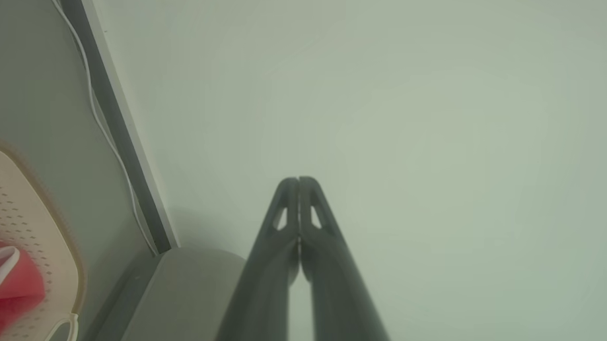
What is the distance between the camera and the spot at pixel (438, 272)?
That's 97.8 cm.
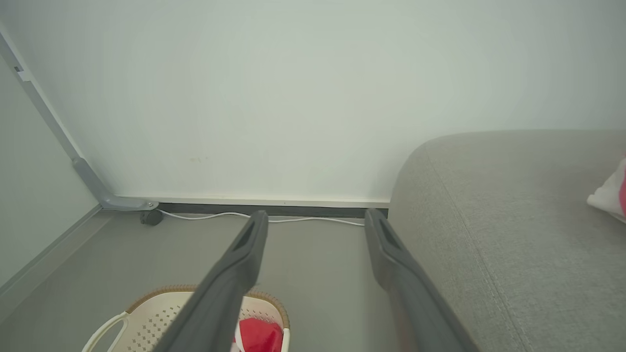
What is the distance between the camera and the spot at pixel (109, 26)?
That's 53.5 cm.
